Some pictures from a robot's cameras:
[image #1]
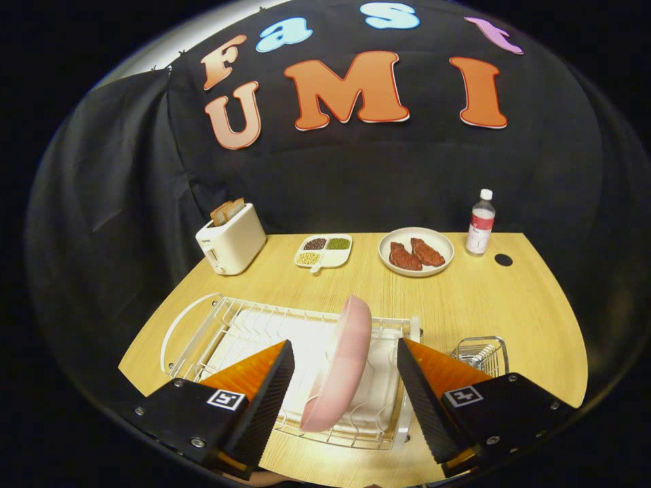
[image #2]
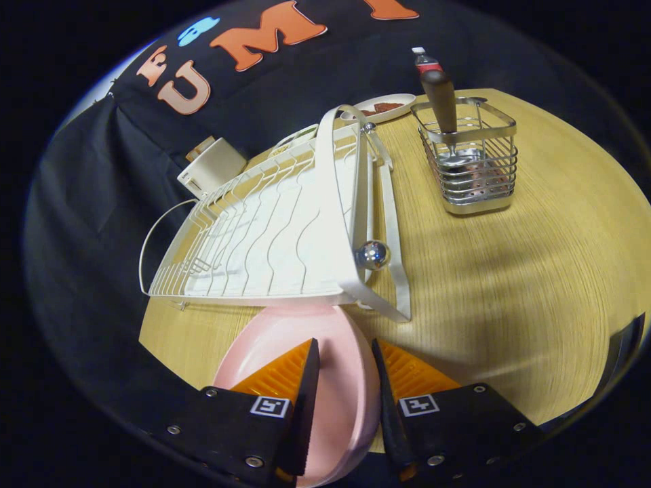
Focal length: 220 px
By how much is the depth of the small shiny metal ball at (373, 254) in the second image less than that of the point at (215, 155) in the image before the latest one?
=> 652 millimeters.
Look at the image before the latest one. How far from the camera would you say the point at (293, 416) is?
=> 224 millimeters.
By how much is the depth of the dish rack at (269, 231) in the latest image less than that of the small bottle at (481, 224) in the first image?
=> 124 millimeters.
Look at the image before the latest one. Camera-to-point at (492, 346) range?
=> 206 millimeters.
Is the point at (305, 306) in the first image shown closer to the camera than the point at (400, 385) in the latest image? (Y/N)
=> N.
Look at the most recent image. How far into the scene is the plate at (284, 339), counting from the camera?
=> 170 millimeters.
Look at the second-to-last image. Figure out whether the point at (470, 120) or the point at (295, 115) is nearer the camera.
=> The point at (470, 120).
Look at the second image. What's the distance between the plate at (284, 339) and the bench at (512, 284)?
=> 185 millimeters.
